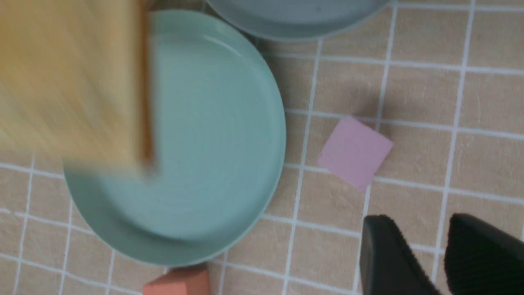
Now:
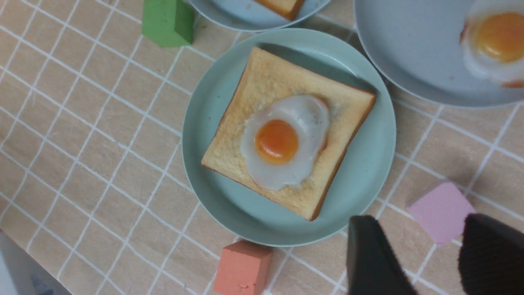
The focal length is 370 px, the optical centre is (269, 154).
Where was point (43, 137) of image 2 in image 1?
out of view
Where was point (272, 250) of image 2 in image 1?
[206, 266]
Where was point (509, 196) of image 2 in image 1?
[424, 108]
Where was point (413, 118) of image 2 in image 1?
[296, 66]
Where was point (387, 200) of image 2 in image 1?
[302, 164]
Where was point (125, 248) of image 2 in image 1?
out of view
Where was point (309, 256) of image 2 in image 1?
[246, 256]
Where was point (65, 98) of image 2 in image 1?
out of view
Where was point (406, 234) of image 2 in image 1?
[334, 192]
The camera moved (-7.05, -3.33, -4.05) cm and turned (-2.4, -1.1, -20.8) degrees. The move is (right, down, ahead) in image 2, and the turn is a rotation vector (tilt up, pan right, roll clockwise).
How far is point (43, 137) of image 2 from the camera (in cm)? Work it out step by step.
Match in image 1: out of view, so can't triangulate
Depth by eye ≈ 40.6 cm
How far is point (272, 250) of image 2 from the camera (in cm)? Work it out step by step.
Match in image 1: (206, 266)
Lens distortion: small
Without the rotation = (206, 266) rotated by (2.4, 1.1, 20.8) degrees = (181, 221)
Disparity in x = 181 - 272 = -91 px
Pixels from centre = 181 - 269 = -88 px
Depth = (focal length · move right - pixels from centre · move ahead) / disparity = (370 · (-7.05) - (-88) · (-4.05)) / (-91) = (-2608.5 - 356.4) / (-91) = -2964.9 / (-91) = 32.6 cm
